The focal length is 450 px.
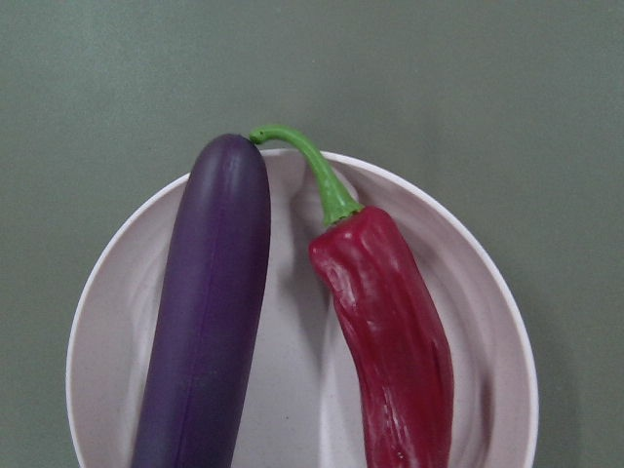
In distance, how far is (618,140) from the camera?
0.614 ft

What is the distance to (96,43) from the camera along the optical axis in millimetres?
241

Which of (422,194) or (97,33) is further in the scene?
(97,33)

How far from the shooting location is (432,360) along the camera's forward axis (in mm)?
161

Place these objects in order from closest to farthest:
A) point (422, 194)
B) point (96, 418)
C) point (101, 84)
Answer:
point (422, 194), point (96, 418), point (101, 84)

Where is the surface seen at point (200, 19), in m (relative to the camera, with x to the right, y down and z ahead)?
(-0.056, -0.110, 0.229)

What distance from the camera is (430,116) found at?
0.203 metres

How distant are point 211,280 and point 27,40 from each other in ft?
0.643

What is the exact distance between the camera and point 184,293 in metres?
0.162

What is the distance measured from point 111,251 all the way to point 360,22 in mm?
154

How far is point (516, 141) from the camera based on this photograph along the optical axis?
0.641 ft

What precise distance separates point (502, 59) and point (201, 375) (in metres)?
0.181

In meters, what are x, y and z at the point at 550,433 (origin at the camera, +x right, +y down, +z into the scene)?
(0.100, 0.083, 0.189)

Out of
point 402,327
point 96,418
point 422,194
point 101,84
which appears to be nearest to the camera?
point 402,327

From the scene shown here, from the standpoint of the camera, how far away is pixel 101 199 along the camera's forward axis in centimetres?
23.7

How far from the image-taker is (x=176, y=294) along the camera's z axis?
0.164 metres

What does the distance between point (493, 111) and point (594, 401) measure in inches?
5.06

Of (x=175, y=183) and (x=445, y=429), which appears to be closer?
(x=445, y=429)

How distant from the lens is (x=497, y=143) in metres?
0.197

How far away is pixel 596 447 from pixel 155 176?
0.765 feet

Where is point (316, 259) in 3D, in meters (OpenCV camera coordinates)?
(0.002, 0.009, 0.168)

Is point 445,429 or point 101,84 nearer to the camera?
point 445,429

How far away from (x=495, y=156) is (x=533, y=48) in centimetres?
4.9
